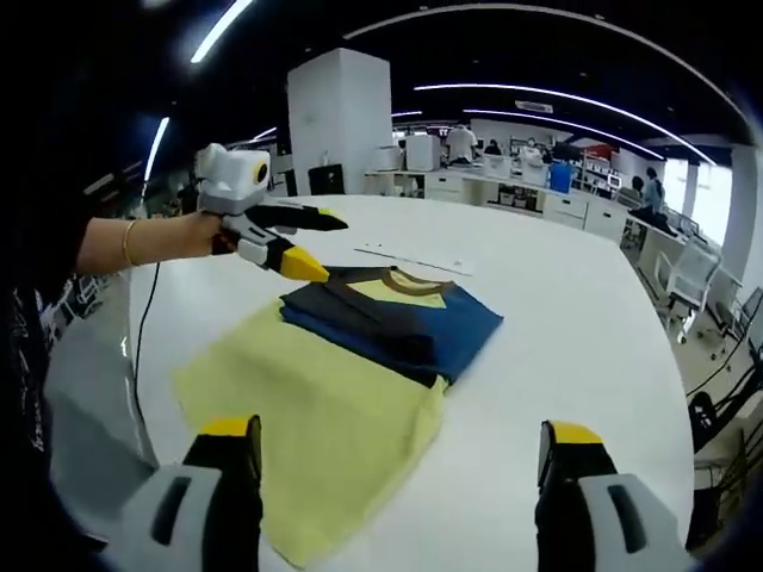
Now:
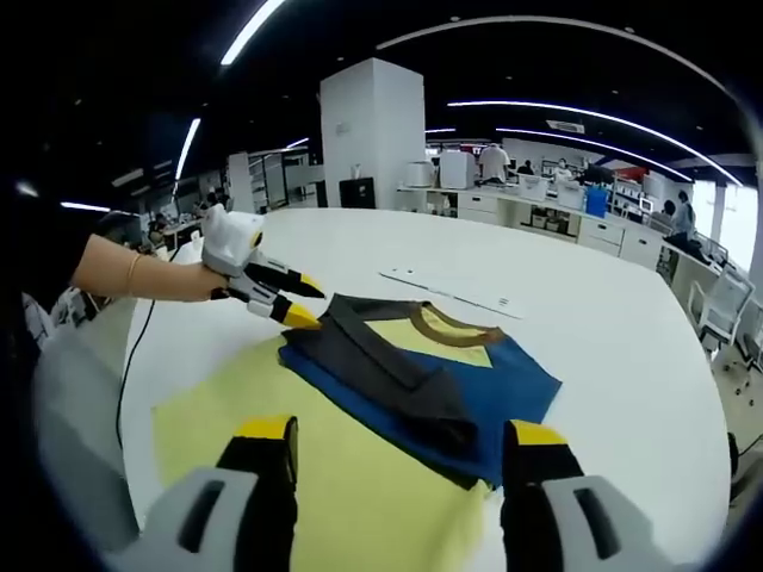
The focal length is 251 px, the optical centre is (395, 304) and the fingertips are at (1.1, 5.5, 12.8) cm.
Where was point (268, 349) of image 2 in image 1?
[270, 310]
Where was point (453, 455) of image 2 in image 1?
[416, 362]
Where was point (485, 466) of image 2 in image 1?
[441, 366]
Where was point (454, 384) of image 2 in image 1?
[416, 319]
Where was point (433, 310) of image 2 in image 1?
[399, 272]
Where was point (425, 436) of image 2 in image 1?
[395, 352]
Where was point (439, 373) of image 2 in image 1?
[404, 313]
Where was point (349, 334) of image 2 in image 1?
[335, 292]
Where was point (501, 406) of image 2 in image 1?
[453, 333]
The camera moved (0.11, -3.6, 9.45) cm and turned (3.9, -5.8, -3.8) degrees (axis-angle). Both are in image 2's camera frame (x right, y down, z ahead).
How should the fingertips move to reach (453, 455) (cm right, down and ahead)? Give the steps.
In image 1: (416, 362)
Lens distortion: too large to triangulate
Estimated depth ~ 17.4 cm
Right of the camera ~ 4.7 cm
Down from the camera ~ 12.3 cm
From the fingertips = (right, down, depth) - fingertips = (4.7, 12.3, 17.4) - (1.1, 5.5, 12.8) = (3.6, 6.8, 4.6) cm
Would closing now pinch that exact spot? no
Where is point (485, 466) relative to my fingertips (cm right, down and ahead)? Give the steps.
In image 1: (441, 366)
Lens distortion: too large to triangulate
Estimated depth ~ 15.7 cm
Right of the camera ~ 7.0 cm
Down from the camera ~ 12.6 cm
From the fingertips = (right, down, depth) - fingertips = (7.0, 12.6, 15.7) - (1.1, 5.5, 12.8) = (5.9, 7.1, 2.9) cm
Would closing now pinch that exact spot? no
